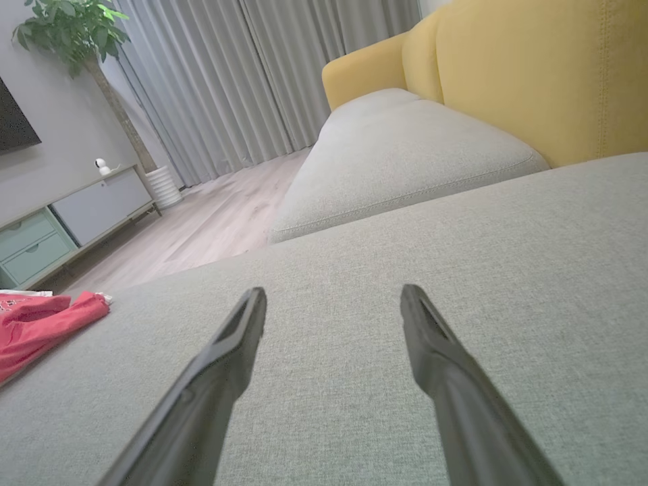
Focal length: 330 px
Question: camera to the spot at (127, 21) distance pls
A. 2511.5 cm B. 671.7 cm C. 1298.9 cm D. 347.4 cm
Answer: D. 347.4 cm

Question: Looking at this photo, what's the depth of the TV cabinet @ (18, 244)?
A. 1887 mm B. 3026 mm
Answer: A. 1887 mm

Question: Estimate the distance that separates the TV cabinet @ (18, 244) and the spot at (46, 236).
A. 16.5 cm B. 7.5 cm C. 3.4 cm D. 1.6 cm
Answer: A. 16.5 cm

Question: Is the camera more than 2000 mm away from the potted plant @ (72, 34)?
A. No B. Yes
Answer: B. Yes

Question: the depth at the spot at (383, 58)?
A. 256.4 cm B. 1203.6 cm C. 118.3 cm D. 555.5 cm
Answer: A. 256.4 cm

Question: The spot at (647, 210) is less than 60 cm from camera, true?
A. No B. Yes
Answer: B. Yes

